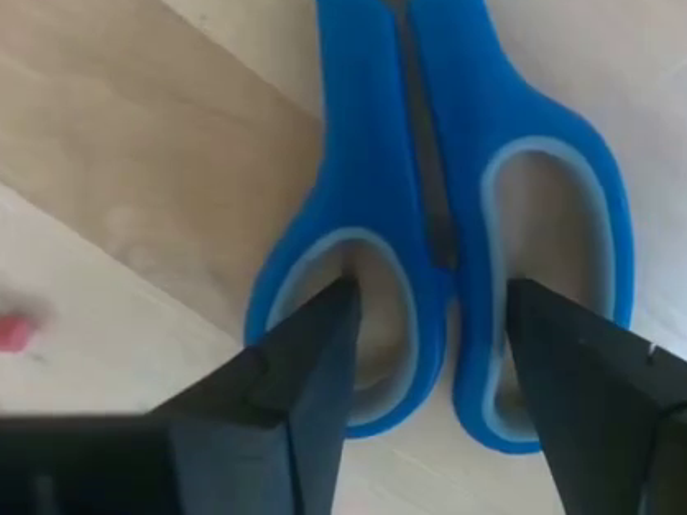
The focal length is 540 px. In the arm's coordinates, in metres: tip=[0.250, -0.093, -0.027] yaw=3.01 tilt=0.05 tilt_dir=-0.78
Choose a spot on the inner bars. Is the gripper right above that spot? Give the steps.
Inner bars: at (436, 259)
Where the gripper would land: (444, 310)
Gap right in the picture: about -0.002 m
Gap up in the picture: about 0.014 m
Picture right, in the arm's axes = (cos(yaw), sin(yaw)) = (cos(3.01), sin(3.01)) = (-0.991, 0.131)
Picture up, in the arm's axes = (-sin(yaw), cos(yaw)) = (-0.131, -0.991)
Move = gap right * picture right + gap up * picture up = -0.002 * (-0.991, 0.131) + 0.014 * (-0.131, -0.991) = (0.000, -0.014) m
Goal = tip + move = (0.250, -0.093) + (0.000, -0.014) = (0.250, -0.107) m
Length of the move = sqrt(0.000^2 + (-0.014)^2) = 0.014 m
Lined up (within 0.02 m)? 0.014 < 0.02, so yes
